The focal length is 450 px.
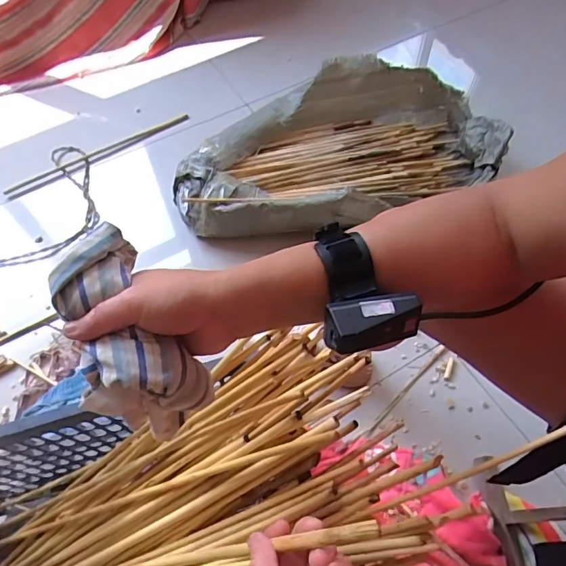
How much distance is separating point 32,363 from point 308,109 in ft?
2.76

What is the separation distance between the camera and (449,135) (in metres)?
1.11

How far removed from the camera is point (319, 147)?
1.05 metres

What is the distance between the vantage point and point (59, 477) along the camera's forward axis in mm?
641

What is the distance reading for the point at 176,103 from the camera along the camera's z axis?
54.10 inches

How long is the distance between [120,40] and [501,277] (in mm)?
1330

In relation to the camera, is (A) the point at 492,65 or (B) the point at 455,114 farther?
(A) the point at 492,65

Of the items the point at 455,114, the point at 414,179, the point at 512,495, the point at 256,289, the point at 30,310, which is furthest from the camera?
the point at 30,310

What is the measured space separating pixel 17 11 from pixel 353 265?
4.579 ft

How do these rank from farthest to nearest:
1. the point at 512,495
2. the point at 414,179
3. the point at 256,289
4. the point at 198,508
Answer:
the point at 414,179, the point at 512,495, the point at 198,508, the point at 256,289

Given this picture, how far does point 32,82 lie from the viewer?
1278 mm

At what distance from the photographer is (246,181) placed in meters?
0.96

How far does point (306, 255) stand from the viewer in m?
0.33

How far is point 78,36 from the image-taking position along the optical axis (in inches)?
47.13

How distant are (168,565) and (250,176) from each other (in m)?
0.73

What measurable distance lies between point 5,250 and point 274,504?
3.643 ft

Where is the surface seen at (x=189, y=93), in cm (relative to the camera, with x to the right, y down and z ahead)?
(-27.8, -56.7, 132.8)

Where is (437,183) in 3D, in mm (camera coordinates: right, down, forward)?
(355, -229, 1026)

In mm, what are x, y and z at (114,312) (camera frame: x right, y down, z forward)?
(-115, 20, 305)

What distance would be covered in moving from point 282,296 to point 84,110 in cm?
141.2

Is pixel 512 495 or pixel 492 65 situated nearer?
pixel 512 495

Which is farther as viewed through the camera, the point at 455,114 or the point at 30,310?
the point at 30,310

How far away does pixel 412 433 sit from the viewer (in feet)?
2.53
